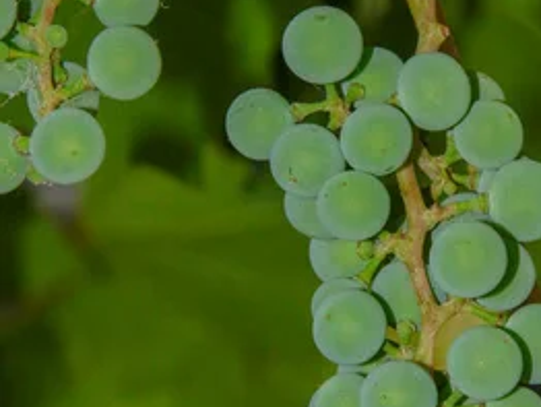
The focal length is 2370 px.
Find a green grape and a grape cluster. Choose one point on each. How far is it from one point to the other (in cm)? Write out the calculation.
Green grape: pixel (525, 199), depth ≈ 35.6 cm
Grape cluster: pixel (414, 354), depth ≈ 35.7 cm
Gap in the image plane ≈ 2.9 cm
Depth gap = 35.7 - 35.6 = 0.1 cm
Straight-line distance = √(gap in the image plane² + depth gap²) = √(2.9² + 0.1²) = 2.9 cm
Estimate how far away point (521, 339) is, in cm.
36.0
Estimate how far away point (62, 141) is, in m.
0.34
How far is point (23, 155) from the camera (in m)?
0.36
